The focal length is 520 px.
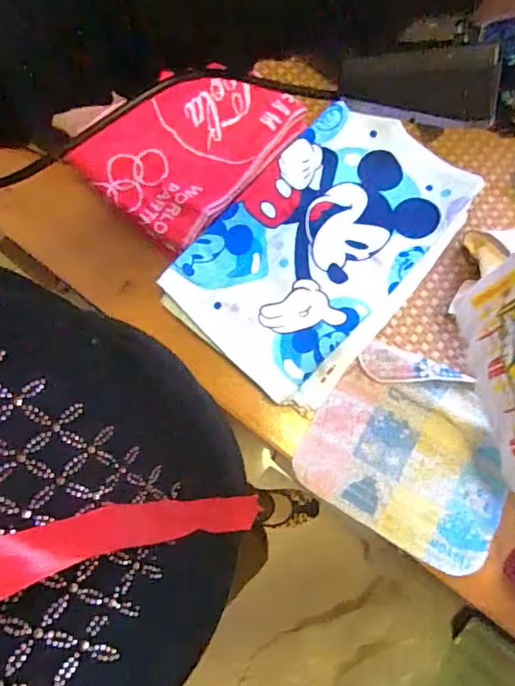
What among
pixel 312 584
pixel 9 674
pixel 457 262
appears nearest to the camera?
pixel 9 674

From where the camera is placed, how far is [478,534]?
590 mm

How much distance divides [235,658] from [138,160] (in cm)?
109.7

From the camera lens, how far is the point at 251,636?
1195 mm

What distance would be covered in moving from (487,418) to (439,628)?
2.346ft

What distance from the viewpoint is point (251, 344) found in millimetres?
592

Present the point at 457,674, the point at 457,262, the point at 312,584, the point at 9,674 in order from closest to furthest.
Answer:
the point at 9,674, the point at 457,262, the point at 457,674, the point at 312,584

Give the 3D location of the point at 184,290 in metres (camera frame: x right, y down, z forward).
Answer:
(-0.082, -0.059, 0.582)

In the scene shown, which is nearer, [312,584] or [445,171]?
[445,171]

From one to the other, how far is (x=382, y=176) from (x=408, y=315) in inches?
6.72

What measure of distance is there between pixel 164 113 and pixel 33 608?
0.574 metres

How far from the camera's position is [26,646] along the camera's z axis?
0.200 m

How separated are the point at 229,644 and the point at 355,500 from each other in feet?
2.629

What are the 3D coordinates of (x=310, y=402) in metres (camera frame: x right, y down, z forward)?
(0.060, 0.068, 0.592)

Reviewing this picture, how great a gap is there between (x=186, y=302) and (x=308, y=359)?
0.152m

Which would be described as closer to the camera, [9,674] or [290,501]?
[9,674]

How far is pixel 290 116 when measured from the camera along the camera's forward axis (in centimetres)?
62.8

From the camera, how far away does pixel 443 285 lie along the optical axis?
0.647 meters

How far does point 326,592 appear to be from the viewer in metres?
1.213

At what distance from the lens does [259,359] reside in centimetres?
59.0

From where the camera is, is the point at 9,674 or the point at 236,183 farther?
the point at 236,183

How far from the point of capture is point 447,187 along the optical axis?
0.618 m

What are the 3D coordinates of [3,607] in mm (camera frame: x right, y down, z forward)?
(-96, 99, 195)
